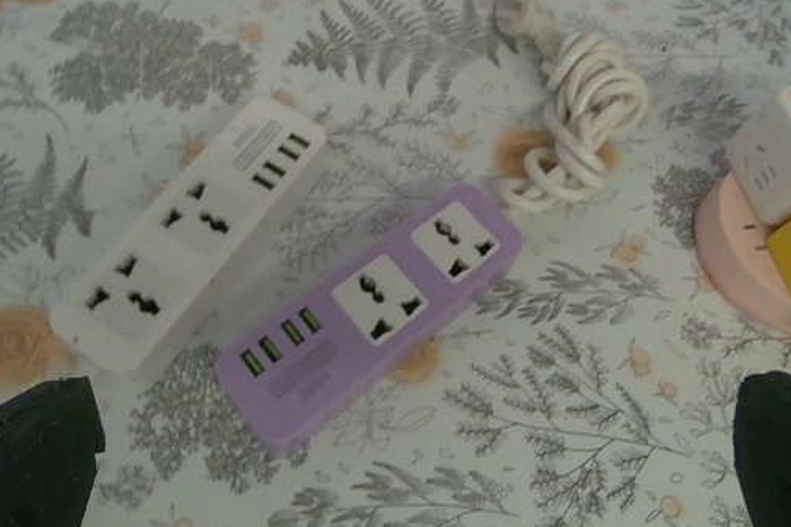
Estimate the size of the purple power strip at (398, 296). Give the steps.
Physical size ≈ 15.7 cm
Edges: (242, 411), (506, 218)
Apparent size = √((506 − 242)² + (411 − 218)²) = 327 px
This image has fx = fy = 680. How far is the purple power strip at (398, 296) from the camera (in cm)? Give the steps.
Depth = focal length × physical size / apparent size = 680 × 15.7 / 327 = 32.6 cm
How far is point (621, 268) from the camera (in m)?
0.378
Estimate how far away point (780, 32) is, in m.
0.506
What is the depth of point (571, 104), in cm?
40.1
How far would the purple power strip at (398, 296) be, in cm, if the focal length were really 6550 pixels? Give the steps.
Depth = focal length × physical size / apparent size = 6550 × 15.7 / 327 = 314.5 cm
